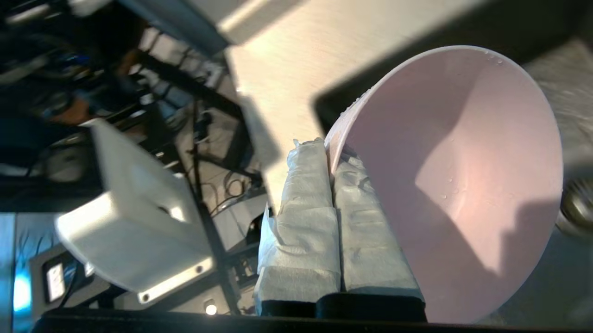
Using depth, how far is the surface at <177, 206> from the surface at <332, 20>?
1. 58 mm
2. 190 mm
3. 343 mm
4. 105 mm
3.
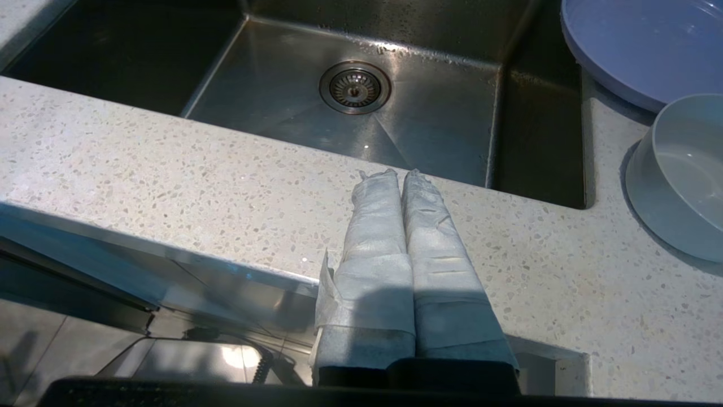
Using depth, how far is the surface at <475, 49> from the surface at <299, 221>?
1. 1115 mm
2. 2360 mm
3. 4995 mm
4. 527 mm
4.
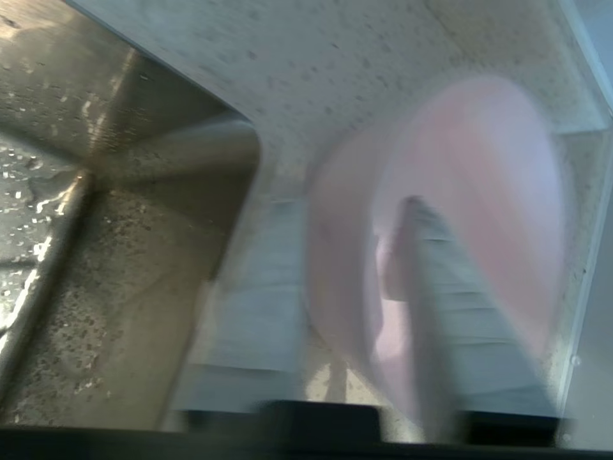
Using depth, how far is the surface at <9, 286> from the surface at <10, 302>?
12 mm.
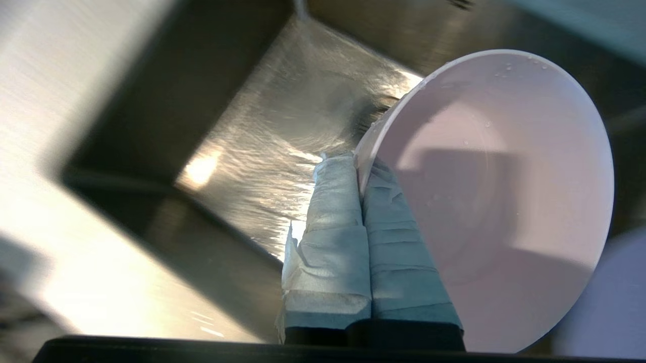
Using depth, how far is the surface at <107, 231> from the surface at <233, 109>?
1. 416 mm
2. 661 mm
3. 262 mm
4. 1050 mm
3.
